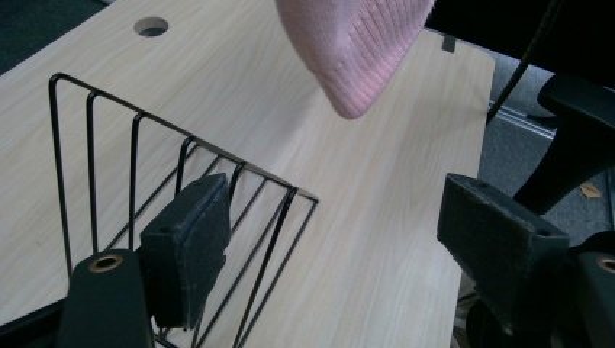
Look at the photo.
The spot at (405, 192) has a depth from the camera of 379 millimeters.
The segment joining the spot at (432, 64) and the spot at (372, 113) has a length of 168 millimeters.
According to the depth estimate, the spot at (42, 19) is 1386 millimeters from the camera.
